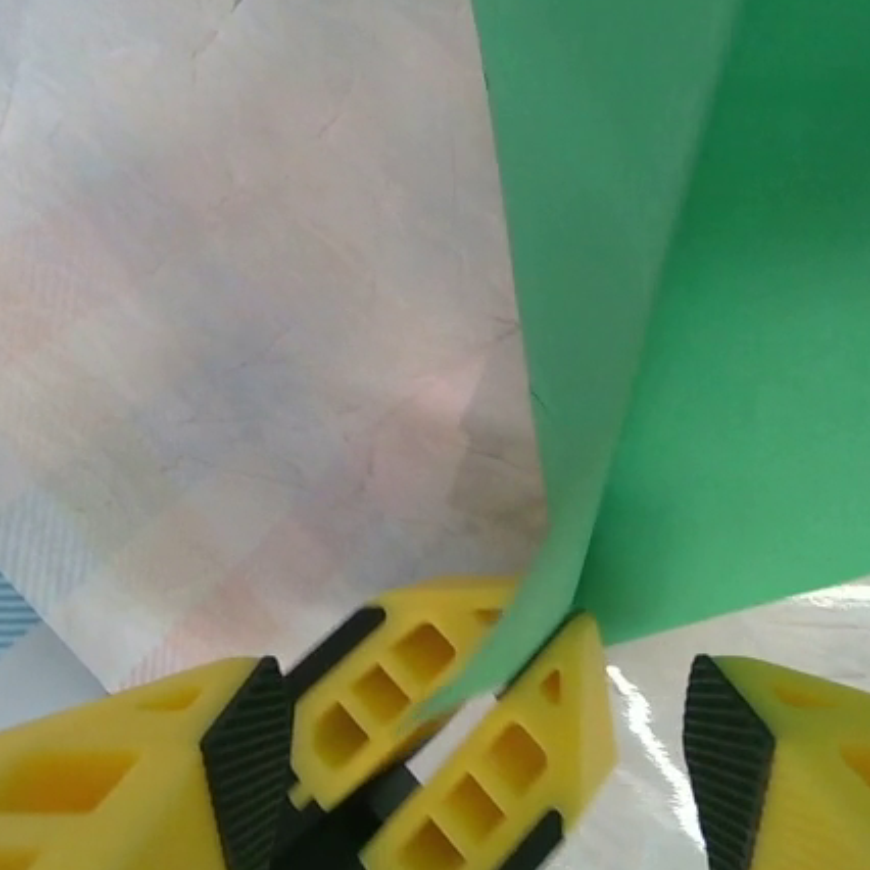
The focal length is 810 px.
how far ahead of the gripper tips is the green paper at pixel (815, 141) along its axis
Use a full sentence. The axial distance from the jaws to the green paper at pixel (815, 141) is 0.044 meters.
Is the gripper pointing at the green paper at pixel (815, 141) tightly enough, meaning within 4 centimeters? nope
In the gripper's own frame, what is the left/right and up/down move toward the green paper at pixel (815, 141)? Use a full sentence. The sideways and vertical offset from the gripper's axis to the green paper at pixel (815, 141) is 0.045 meters right and 0.056 meters up.
